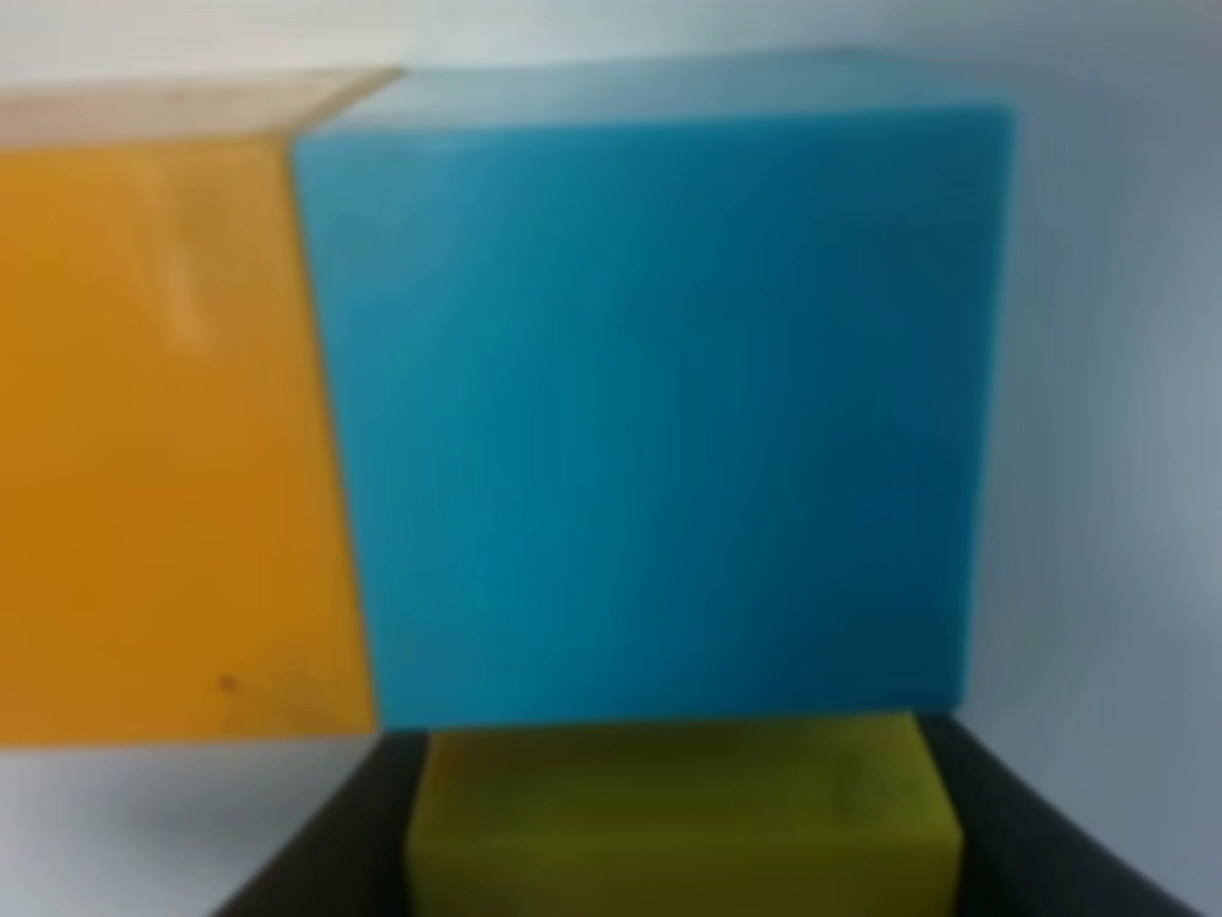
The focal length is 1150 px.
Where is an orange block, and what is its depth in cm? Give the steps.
Pixel: (161, 430)
Edges: (167, 143), (186, 740)
Size in pixels = √((186 − 167)² + (740 − 143)²) = 597 px
Real size ≈ 4.0 cm
Depth = focal length × real size ÷ size in pixels = 1150 × 4.0 ÷ 597 = 7.7 cm
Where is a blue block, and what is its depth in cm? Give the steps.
Pixel: (659, 394)
Edges: (335, 401), (989, 379)
Size in pixels = √((989 − 335)² + (401 − 379)²) = 654 px
Real size ≈ 4.0 cm
Depth = focal length × real size ÷ size in pixels = 1150 × 4.0 ÷ 654 = 7.0 cm
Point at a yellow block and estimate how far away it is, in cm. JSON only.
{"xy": [682, 828], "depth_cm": 9.2}
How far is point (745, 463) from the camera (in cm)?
7.2
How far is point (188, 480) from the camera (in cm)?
7.3
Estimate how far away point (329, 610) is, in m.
0.076
